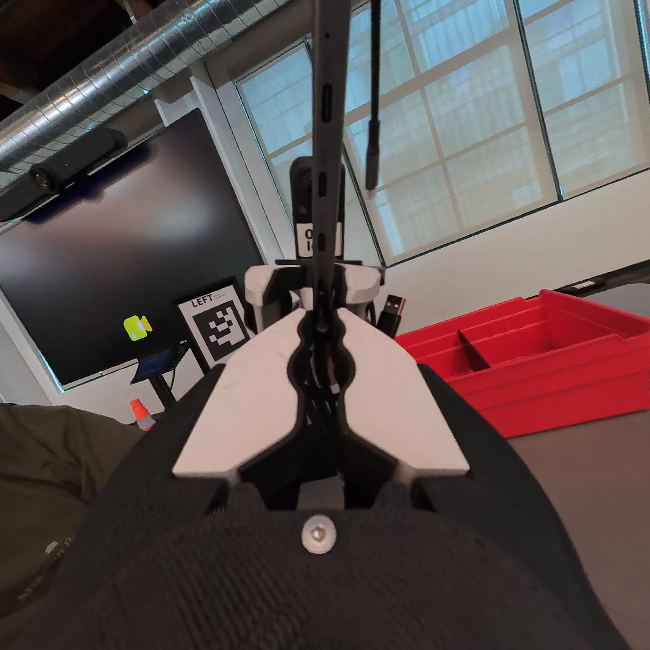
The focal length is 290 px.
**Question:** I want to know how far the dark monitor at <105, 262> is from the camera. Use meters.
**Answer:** 1.633 meters

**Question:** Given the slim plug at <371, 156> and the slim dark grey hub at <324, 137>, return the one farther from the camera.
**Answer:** the slim plug

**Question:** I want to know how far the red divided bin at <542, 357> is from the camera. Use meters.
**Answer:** 0.309 meters

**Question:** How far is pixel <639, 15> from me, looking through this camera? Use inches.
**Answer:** 85.1 inches

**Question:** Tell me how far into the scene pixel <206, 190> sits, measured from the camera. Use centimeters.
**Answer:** 144.1 centimeters

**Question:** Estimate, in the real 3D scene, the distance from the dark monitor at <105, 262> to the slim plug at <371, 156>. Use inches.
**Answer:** 65.9 inches

